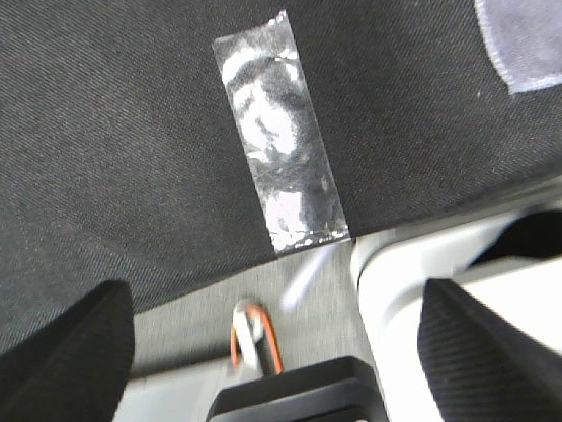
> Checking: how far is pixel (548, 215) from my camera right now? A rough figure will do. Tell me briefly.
About 28 cm from the camera.
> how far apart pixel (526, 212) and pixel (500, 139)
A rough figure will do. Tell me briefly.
4 cm or so.
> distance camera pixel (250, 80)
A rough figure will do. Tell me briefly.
Somewhere near 28 cm.
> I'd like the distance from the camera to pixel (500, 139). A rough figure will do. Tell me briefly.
It's 28 cm away.
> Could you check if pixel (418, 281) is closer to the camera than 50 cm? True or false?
true
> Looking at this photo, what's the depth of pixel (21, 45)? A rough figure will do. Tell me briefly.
That's 28 cm.
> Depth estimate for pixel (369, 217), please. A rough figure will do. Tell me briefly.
I'd say 29 cm.
